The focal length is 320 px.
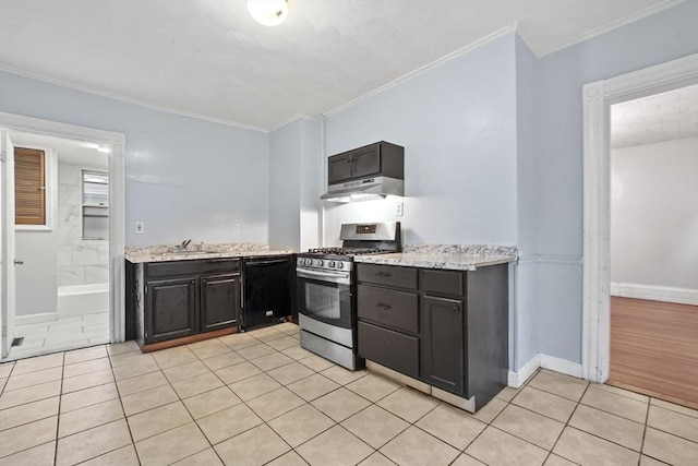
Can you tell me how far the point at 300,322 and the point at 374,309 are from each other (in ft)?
3.22

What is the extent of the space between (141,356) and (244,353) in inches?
36.3

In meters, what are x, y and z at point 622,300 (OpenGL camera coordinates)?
(4.31, -1.07, -5.12)

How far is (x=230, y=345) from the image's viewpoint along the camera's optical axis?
322 centimetres

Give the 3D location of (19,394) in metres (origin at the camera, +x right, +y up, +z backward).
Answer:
(-2.28, -1.12, -2.24)

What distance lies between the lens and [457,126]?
2676mm

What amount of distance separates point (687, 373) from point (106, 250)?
744 cm

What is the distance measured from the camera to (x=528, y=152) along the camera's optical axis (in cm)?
251

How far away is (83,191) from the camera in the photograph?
5336mm

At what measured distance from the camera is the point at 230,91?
132 inches

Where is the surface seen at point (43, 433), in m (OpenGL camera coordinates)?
(-1.70, -1.12, -1.81)

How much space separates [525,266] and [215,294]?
2.91m

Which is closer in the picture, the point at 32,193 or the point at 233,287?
the point at 233,287

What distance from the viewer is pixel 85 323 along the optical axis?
159 inches

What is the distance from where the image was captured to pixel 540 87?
8.68ft

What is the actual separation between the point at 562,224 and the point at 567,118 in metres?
0.82

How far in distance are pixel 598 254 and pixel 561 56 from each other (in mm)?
1564

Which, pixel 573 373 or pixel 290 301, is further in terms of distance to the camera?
pixel 290 301

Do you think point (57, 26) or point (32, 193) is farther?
point (32, 193)

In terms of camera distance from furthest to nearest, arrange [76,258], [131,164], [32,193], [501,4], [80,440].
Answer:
[76,258] > [32,193] > [131,164] > [501,4] > [80,440]

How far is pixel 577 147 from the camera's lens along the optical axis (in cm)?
245

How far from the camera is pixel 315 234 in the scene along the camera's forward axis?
4.12 metres

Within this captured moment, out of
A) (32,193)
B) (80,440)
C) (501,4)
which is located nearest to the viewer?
(80,440)
